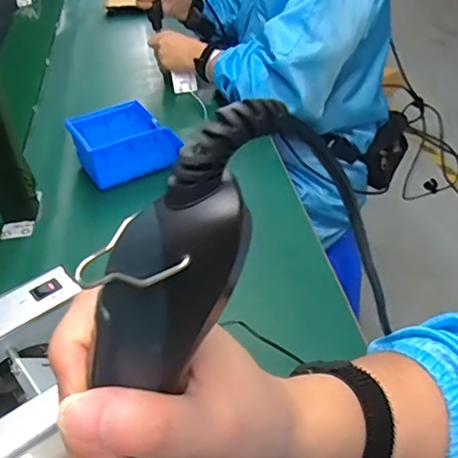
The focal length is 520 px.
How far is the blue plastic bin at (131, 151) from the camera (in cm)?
75.3
